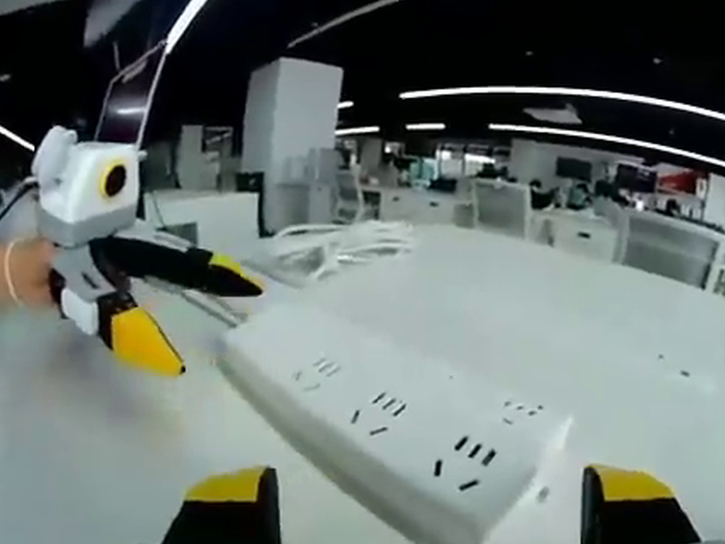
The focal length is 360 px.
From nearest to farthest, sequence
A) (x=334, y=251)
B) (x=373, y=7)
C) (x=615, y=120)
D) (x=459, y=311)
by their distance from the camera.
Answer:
(x=459, y=311) → (x=334, y=251) → (x=373, y=7) → (x=615, y=120)

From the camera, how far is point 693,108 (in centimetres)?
260.7

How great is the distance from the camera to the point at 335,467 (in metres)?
0.14

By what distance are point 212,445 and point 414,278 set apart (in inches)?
13.47

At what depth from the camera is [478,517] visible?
3.93 inches

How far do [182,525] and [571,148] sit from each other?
17.108ft

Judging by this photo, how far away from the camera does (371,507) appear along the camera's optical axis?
128 mm

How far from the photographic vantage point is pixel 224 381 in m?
0.23

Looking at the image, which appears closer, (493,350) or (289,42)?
(493,350)

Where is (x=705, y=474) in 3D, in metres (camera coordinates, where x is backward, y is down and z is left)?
(-0.111, 0.112, -0.191)

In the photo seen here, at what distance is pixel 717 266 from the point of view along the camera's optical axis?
2.780 feet

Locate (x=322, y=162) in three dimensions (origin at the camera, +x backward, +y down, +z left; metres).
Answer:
(-3.971, -1.237, 0.482)

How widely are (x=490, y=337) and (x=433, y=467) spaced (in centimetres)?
20.0

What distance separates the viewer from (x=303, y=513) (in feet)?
0.42

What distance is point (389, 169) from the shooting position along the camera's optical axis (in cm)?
475.1

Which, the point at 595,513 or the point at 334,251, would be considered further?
the point at 334,251

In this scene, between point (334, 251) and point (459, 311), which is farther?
point (334, 251)

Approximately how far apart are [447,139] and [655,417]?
5.15m

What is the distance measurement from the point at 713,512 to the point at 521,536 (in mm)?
115

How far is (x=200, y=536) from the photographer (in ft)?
0.21

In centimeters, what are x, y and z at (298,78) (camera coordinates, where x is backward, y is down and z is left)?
(-427.9, -255.7, 94.2)

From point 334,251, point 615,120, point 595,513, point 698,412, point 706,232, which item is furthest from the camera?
point 615,120

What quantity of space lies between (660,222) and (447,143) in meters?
4.13
